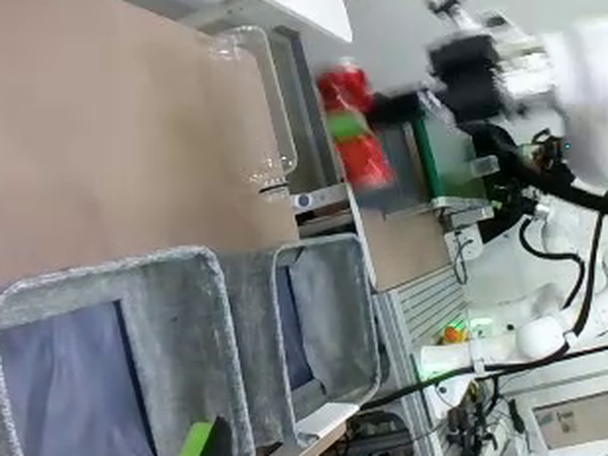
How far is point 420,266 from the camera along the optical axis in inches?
91.13

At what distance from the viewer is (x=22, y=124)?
1.965 ft

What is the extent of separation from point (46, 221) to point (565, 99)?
49.6cm

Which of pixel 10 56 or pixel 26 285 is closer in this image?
pixel 26 285

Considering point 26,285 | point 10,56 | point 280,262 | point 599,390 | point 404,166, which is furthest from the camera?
point 599,390

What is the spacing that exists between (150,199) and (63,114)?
0.470 ft

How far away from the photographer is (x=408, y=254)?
2223mm

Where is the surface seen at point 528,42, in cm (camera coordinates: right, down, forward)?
(22.0, -18.9, 67.4)

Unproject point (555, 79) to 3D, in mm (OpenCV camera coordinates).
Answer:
(242, -147, 655)

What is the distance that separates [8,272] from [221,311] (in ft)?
0.635

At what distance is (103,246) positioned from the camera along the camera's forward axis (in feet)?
2.186

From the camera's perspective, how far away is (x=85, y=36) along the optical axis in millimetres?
712

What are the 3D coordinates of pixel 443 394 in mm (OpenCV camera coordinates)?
(402, 482, 2004)

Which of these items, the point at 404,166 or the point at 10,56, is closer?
the point at 10,56

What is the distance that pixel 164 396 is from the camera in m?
0.643

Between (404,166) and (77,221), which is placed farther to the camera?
(404,166)

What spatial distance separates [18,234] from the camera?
1.859 ft

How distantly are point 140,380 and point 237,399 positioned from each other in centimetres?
9.2

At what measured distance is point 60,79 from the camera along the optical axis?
2.167 feet

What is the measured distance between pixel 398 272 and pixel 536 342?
468 millimetres

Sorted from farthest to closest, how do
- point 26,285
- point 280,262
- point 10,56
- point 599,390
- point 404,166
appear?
1. point 599,390
2. point 404,166
3. point 280,262
4. point 10,56
5. point 26,285

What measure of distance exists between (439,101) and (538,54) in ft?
0.359

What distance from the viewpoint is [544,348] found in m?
1.819
